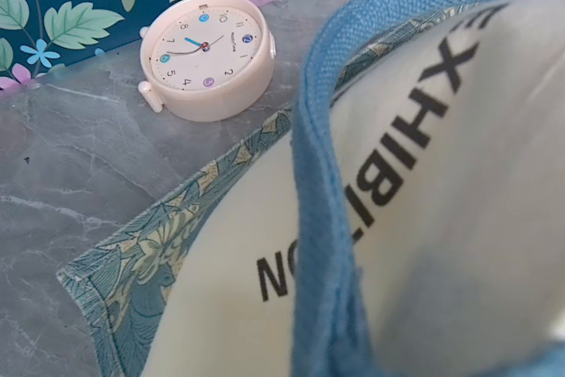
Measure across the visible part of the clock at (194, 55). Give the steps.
Physical size ≈ 13.1 cm
Opposite edges: (139, 53), (273, 60)
Apparent size = √((273 - 139)² + (60 - 53)²) = 134 px
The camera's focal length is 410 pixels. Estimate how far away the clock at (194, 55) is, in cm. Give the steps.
Depth = focal length · physical size / apparent size = 410 · 13.1 / 134 = 40.1 cm
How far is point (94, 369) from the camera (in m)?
0.31
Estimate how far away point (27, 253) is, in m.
0.36
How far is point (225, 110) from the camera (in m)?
0.39
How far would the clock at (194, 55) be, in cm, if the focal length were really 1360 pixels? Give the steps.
Depth = focal length · physical size / apparent size = 1360 · 13.1 / 134 = 133.0 cm
